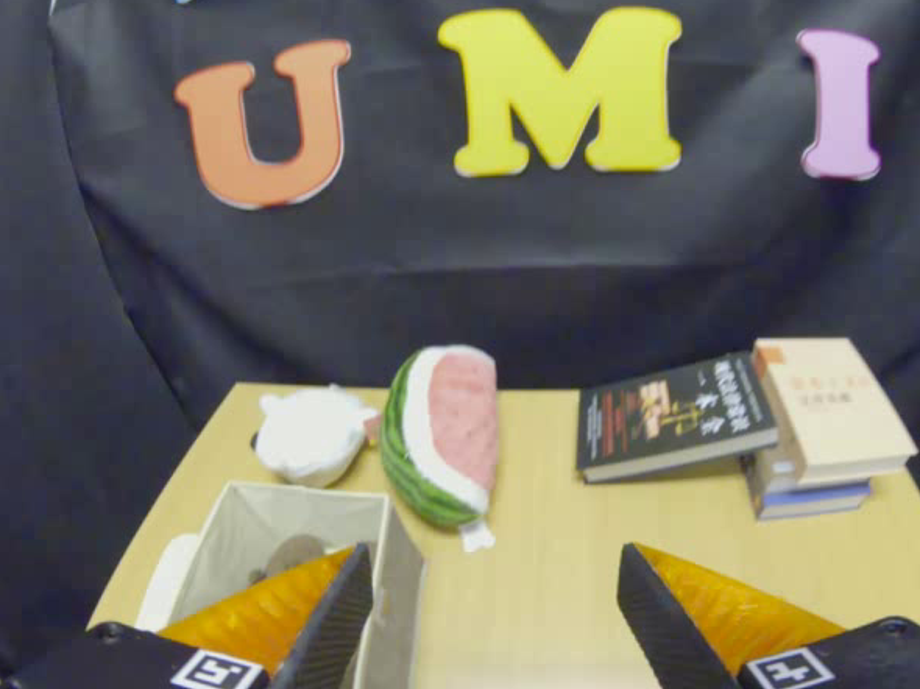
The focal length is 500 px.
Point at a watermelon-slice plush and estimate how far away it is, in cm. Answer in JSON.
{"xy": [437, 431], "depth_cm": 59.5}
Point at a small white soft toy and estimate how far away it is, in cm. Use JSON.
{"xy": [312, 423], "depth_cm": 65.1}
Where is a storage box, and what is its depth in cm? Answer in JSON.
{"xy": [264, 512], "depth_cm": 48.9}
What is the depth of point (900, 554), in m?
0.445
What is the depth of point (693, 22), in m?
0.590
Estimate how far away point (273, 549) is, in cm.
50.6
